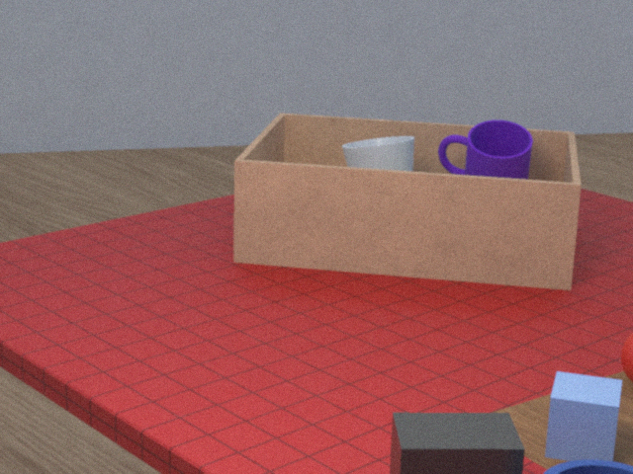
Does the block at column 583, row 418 or the point at column 90, row 128 sit farther from the camera?

The point at column 90, row 128

I want to know how far the point at column 33, row 259 is from the camera. In feet, please.

4.6 feet

Estimate depth: the mug at column 494, row 144. In feet, please.

5.0 feet

Looking at this photo, what's the depth of the point at column 108, row 15 in feet?

13.9 feet

Give me the range from the camera to the point at column 506, row 445. In feet, please.

2.9 feet

Estimate depth: the point at column 120, row 25. In feet, please.

14.0 feet

Need the farther of the point at column 404, row 23 and the point at column 575, row 201 from the camera.

The point at column 404, row 23

Between the mug at column 494, row 144 and the point at column 404, row 23, what's the distance in feet?

10.1 feet

